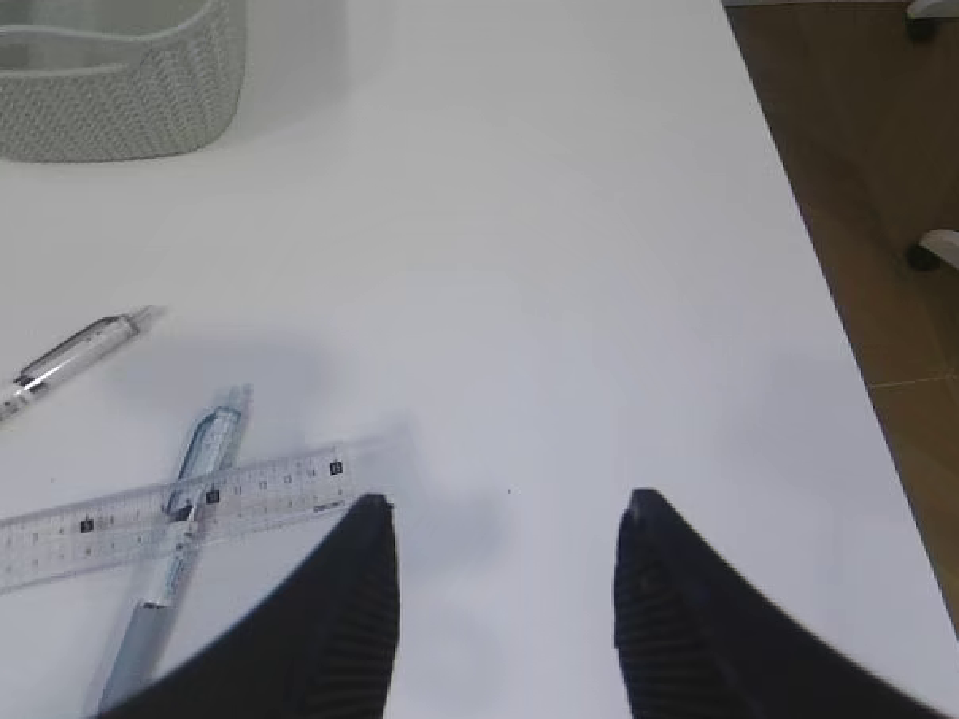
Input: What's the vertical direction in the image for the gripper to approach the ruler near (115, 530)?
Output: Down
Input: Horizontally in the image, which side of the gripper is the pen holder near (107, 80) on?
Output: Left
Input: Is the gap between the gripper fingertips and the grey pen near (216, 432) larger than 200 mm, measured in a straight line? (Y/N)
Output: Y
